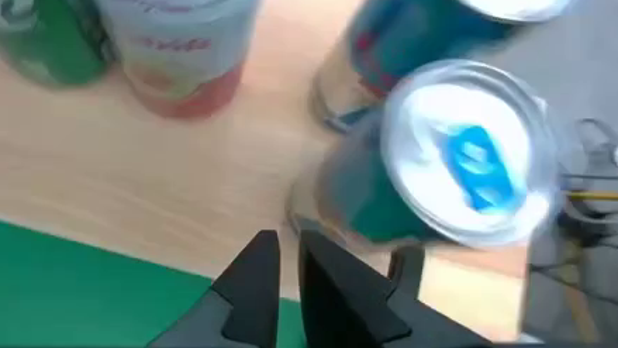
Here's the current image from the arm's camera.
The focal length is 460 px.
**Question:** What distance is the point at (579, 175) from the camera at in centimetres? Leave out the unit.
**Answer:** 151.0

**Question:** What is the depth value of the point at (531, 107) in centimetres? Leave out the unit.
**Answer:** 14.7

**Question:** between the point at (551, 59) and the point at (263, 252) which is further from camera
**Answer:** point at (551, 59)

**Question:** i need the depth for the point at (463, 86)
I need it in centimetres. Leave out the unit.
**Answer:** 14.4

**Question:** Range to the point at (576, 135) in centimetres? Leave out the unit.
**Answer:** 154.8

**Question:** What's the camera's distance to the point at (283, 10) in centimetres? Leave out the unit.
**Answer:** 27.4

